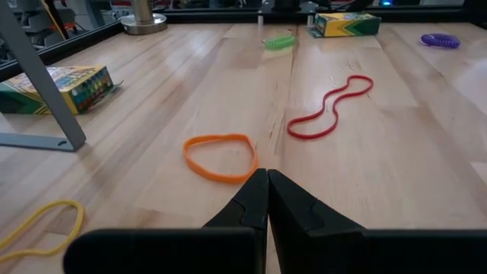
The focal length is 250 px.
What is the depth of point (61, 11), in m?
2.307
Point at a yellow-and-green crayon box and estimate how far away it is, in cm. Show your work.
Position in the image: (342, 23)
Edges: (314, 25), (379, 23)
Span in the image = sqrt((379 - 314)**2 + (25 - 23)**2) = 65 px
Actual span ~ 11.3 cm
Distance from the camera = focal length * actual span / span in the image = 250 * 11.3 / 65 = 43.5 cm
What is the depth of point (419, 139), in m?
0.204
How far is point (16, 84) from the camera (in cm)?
26.5
